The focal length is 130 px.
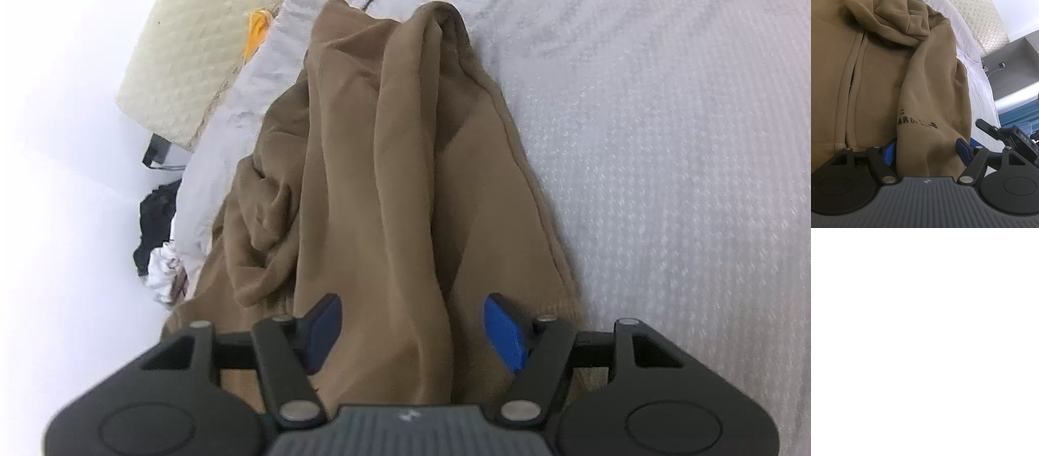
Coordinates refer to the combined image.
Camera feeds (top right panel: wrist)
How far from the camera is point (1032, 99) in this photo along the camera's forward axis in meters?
1.85

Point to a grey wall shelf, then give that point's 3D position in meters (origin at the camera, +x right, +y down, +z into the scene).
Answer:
(1015, 67), at (1.342, -0.688, 1.502)

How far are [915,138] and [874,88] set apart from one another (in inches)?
4.25

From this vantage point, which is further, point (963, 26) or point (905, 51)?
point (963, 26)

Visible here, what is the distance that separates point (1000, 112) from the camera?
7.258 ft

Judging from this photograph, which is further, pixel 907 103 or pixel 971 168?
pixel 907 103

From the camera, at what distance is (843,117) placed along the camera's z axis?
132 millimetres

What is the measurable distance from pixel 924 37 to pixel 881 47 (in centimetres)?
10.0

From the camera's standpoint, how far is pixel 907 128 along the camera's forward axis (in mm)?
125

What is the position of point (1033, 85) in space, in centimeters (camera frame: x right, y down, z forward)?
(157.3, -39.9, 137.9)

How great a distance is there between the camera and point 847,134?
0.434 ft

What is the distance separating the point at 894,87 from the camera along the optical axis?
211 millimetres

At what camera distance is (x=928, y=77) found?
0.22 meters

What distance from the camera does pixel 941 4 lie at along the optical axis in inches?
22.36

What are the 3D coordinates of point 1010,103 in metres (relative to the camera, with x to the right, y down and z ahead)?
(1.451, -0.166, 1.869)

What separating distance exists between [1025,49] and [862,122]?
210.1cm

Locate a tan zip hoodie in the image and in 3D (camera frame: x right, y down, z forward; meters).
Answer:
(875, 73), at (-0.080, -0.064, 0.193)

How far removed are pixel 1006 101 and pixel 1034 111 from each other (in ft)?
2.98
